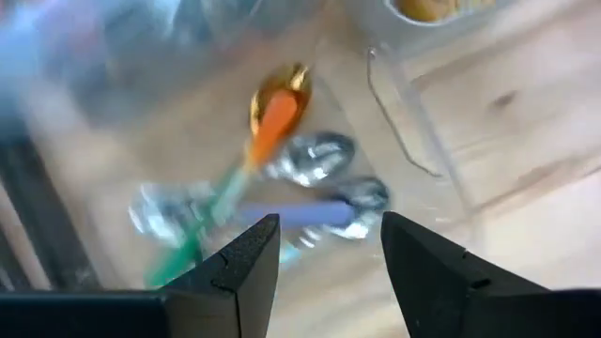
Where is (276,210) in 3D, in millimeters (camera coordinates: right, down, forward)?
(-21, 31, 241)

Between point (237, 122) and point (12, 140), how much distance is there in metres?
0.181

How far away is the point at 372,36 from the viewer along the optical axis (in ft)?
0.795

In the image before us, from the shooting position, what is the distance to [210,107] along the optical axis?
246 mm

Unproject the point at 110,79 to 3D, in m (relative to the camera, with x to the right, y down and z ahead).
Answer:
(-0.131, -0.063, 0.204)

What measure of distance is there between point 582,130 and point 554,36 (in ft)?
0.260

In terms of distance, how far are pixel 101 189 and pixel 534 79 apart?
365 millimetres

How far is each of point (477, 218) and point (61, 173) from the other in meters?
0.343

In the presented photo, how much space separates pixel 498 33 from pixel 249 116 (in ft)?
0.699

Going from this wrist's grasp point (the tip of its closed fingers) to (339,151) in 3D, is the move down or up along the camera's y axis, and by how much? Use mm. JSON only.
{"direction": "up", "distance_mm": 35}

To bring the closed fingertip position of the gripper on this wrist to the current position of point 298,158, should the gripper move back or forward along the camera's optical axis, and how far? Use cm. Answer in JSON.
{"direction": "forward", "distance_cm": 12.8}

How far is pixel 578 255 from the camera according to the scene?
242mm

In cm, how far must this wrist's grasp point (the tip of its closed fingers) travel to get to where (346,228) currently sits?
12.9

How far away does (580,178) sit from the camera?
0.243 m

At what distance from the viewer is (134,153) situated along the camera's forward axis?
0.248 m

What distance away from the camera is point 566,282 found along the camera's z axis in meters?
0.242

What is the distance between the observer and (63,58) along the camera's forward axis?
24.7cm

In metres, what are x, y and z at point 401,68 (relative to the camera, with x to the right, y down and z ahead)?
(0.079, -0.084, 0.245)

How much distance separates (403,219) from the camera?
0.099 metres

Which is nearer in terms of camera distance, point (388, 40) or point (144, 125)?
point (388, 40)

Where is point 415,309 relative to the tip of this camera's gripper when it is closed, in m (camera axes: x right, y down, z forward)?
(0.020, 0.017, -0.030)

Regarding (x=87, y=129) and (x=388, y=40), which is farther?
(x=87, y=129)

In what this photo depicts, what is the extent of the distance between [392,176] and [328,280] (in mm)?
99

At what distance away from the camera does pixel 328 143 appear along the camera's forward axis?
0.236m
